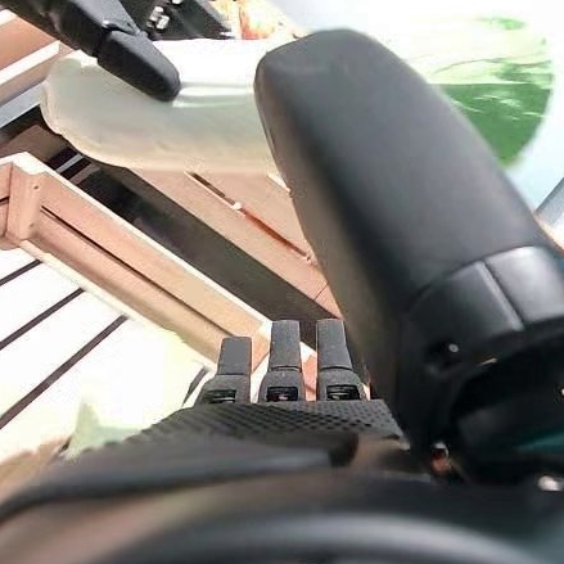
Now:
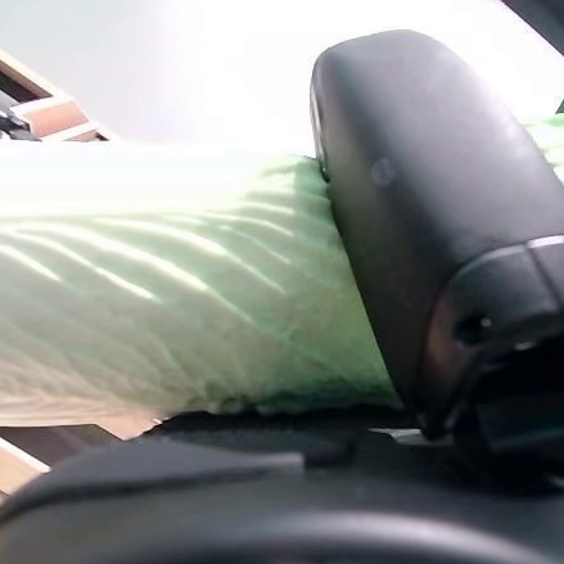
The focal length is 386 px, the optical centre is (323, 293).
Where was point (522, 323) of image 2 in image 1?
on the gripper
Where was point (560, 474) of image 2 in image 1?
on the gripper
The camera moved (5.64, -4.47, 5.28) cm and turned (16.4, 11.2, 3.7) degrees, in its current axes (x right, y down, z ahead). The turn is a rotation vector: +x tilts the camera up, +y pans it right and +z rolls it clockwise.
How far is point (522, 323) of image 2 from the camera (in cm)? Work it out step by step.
Match in image 1: it moves with the camera, so can't triangulate
Depth by eye: about 4.8 cm
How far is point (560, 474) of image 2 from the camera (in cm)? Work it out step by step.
Match in image 1: it moves with the camera, so can't triangulate
Depth by eye: about 5.2 cm
